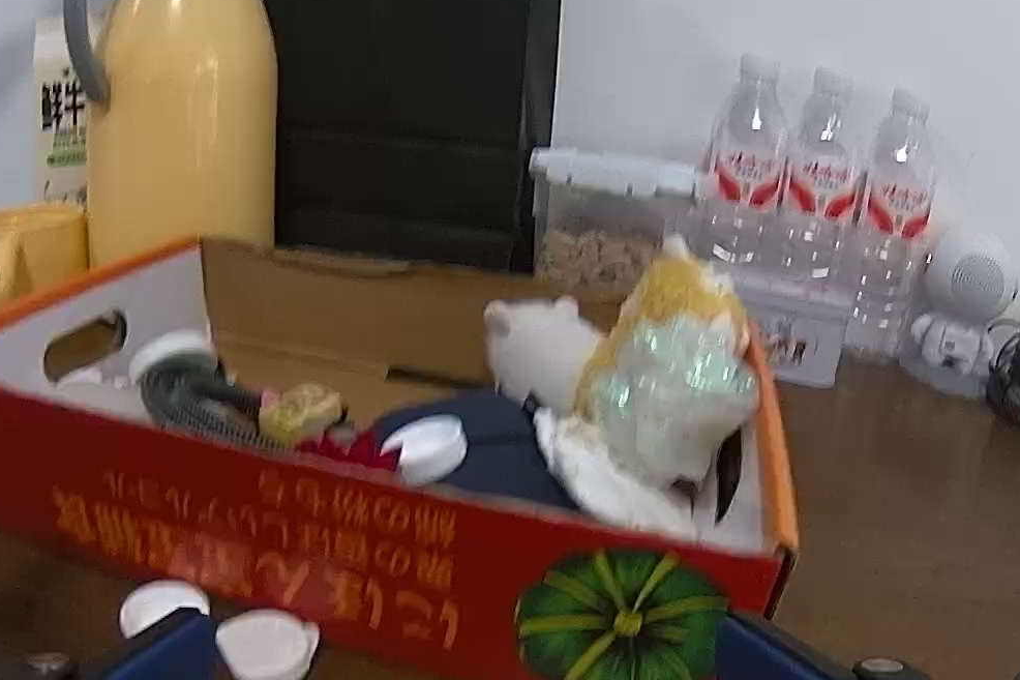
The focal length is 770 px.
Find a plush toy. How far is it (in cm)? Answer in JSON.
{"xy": [538, 347], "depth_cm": 37.1}
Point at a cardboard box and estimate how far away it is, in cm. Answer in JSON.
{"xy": [406, 575], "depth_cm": 21.7}
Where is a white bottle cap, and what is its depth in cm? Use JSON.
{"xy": [268, 651], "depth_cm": 22.3}
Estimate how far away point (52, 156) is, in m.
0.554
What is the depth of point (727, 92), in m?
0.569
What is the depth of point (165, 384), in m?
0.294
